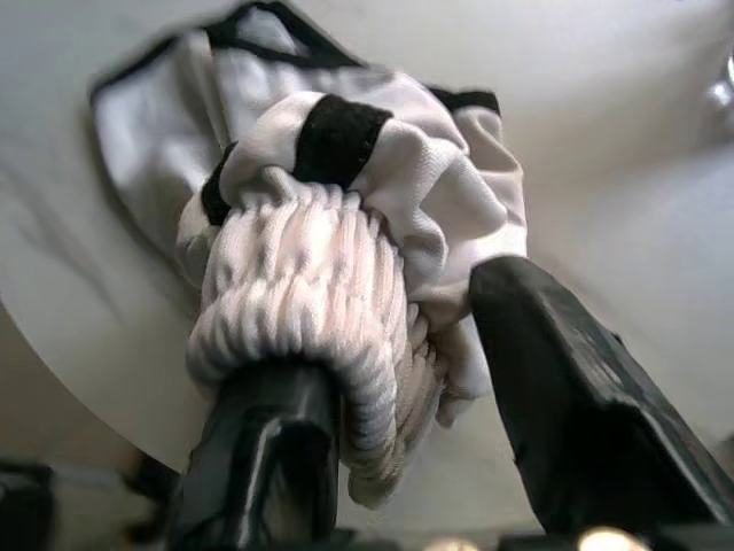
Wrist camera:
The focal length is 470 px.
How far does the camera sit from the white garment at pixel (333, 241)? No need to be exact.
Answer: 3 inches.
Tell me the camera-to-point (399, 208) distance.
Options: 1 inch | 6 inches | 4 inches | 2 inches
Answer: 4 inches
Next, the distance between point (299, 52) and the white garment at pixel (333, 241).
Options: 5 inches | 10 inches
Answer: 10 inches
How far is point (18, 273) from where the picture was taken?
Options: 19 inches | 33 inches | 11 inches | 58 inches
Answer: 11 inches
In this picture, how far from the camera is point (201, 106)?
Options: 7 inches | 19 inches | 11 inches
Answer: 11 inches
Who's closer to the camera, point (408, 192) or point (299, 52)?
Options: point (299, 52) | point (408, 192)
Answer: point (408, 192)
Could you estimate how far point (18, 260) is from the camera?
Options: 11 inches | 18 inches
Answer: 11 inches
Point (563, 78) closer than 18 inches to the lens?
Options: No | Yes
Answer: Yes
